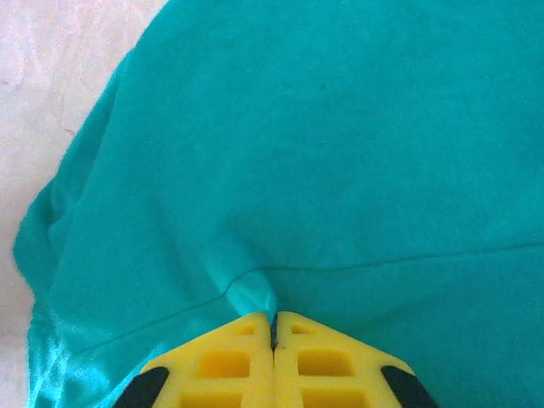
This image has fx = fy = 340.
The depth at the point at (439, 314) is 0.110m.
From the look of it, the point at (361, 177) is 0.126m from the camera.
In the depth comparison of the point at (241, 17) and the point at (429, 221), the closer one is the point at (429, 221).
The distance from the camera to the point at (253, 18) is 0.151m.
From the look of it, the point at (111, 216) is 0.153m from the camera.
